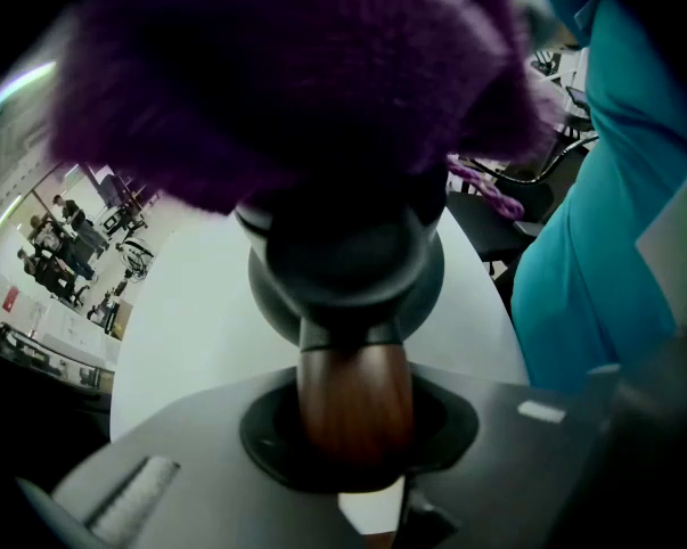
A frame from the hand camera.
the depth at the surface at [447, 246] in meters? Leave out the unit. 0.332
the depth at the surface at [245, 293] in meters? Leave out the unit. 0.283
the depth at the surface at [476, 237] in meters? Leave out the unit. 0.674
the depth at the surface at [503, 222] in meters? Leave out the unit. 0.734
the depth at the surface at [495, 343] in meters? Leave out the unit. 0.216
the depth at the surface at [442, 316] in meters? Leave out the unit. 0.249
